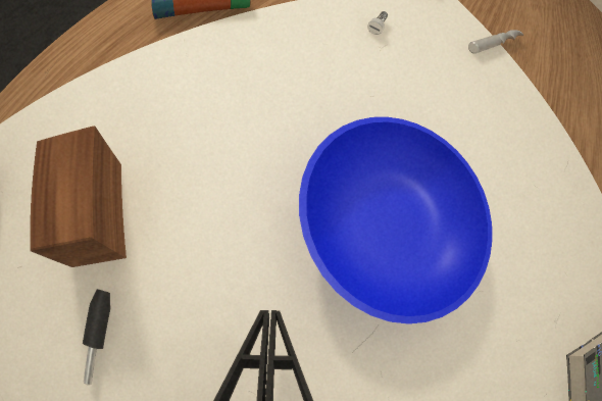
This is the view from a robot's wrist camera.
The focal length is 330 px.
Question: Please tell me the depth of the bowl seen at (x=395, y=219) as seen from the camera. Roughly is fine.
Answer: Roughly 0.16 m from the viewpoint.

Question: need to line the fingers up with the block, which way, left or right?
Answer: Left.

Question: Which is closest to the pincers, the drill bit or the battery?
Answer: Nearer: the battery

Question: In which lateral direction, left or right, does the plug seen at (x=95, y=330) sit relative to the gripper?
Answer: My answer: left.

Question: Is the bolt less than 0.083 m from the gripper's fingertips? Answer yes or no.
Answer: No.

